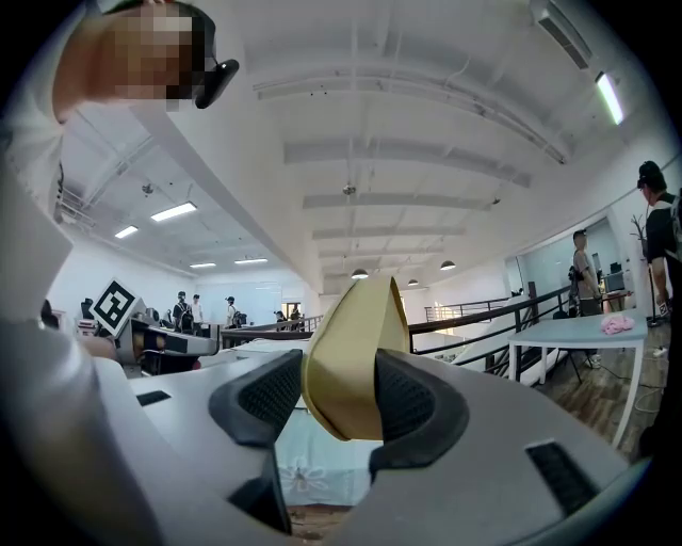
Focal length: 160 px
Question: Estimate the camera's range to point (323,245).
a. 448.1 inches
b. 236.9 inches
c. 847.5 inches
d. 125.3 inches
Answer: b

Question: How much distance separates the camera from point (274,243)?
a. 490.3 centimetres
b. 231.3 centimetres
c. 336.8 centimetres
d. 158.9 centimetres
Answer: b

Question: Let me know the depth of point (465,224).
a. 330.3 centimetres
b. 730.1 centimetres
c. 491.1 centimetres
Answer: c

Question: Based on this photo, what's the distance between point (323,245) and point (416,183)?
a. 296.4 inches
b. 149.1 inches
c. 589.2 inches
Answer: b

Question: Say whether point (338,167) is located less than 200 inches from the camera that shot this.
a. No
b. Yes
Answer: b

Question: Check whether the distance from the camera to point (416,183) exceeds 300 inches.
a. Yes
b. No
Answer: b

